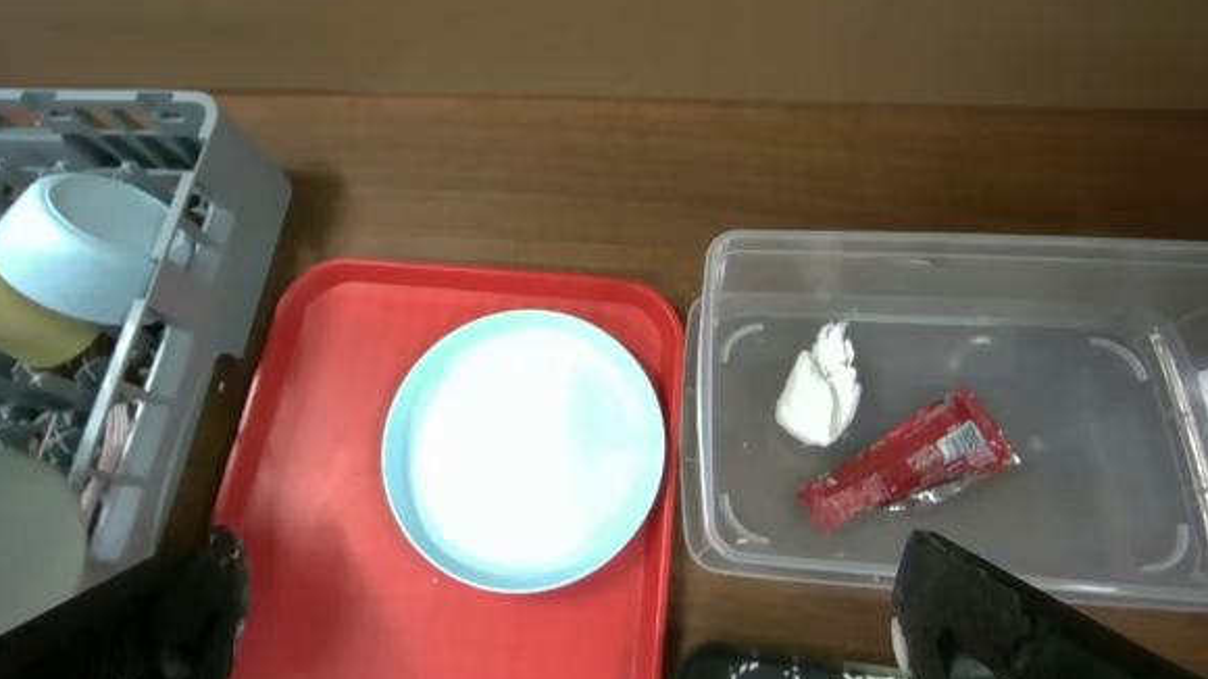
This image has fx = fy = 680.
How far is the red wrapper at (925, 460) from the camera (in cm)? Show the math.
True size ≈ 13.0 cm
Opposite edges: (816, 522), (992, 423)
Size in pixels = √((992 - 816)² + (522 - 423)²) = 202 px
Depth = focal length · true size / size in pixels = 680 · 13.0 / 202 = 43.8 cm
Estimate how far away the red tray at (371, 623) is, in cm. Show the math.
True size ≈ 30.2 cm
Opposite edges: (227, 471), (676, 492)
Size in pixels = √((676 - 227)² + (492 - 471)²) = 449 px
Depth = focal length · true size / size in pixels = 680 · 30.2 / 449 = 45.7 cm
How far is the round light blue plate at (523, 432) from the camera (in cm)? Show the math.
True size ≈ 18.4 cm
Opposite edges: (421, 552), (623, 351)
Size in pixels = √((623 - 421)² + (552 - 351)²) = 285 px
Depth = focal length · true size / size in pixels = 680 · 18.4 / 285 = 43.9 cm
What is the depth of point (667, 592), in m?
0.405
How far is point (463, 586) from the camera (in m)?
0.425
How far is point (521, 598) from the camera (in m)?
0.419
